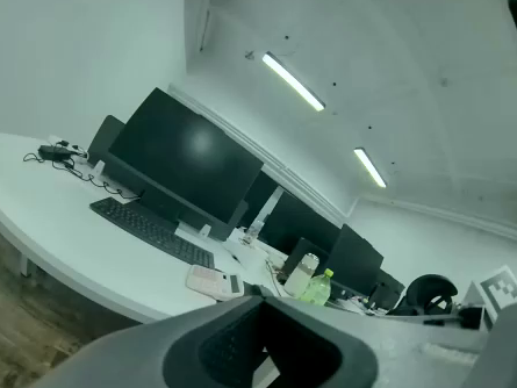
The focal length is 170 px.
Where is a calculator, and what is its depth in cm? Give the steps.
Pixel: (212, 279)
Endpoints: (186, 277), (244, 291)
Size in the image = √((244 − 186)² + (291 − 277)²) = 60 px
Actual size ≈ 15.1 cm
Distance from the camera = focal length × actual size ÷ size in the image = 170 × 15.1 ÷ 60 = 42.8 cm
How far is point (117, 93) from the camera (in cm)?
143.4
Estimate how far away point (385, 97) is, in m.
1.921
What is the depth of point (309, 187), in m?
3.510
